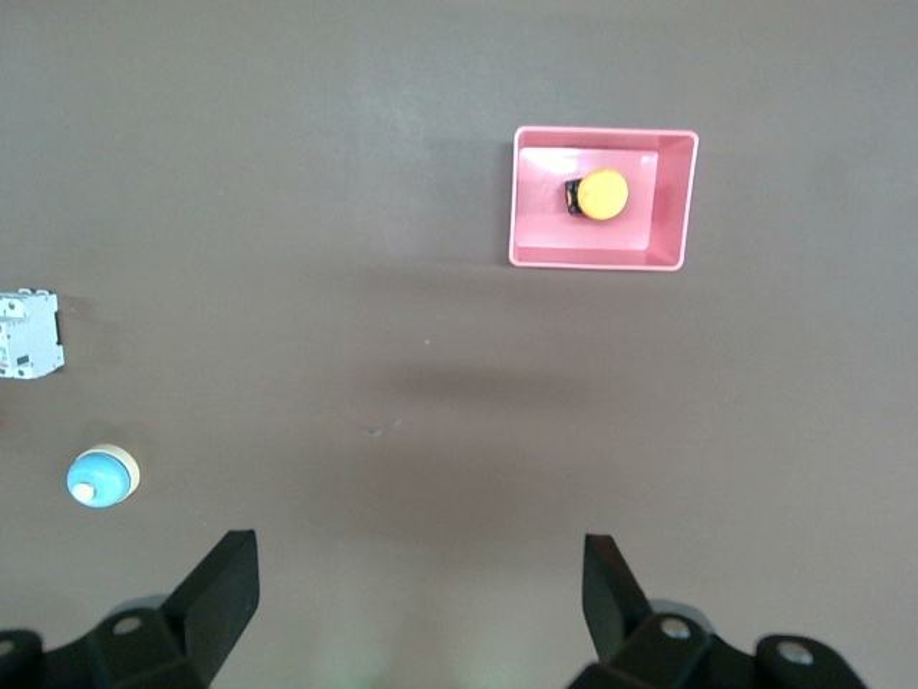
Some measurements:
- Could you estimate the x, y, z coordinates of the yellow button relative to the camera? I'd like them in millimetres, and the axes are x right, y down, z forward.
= (110, -124, 431)
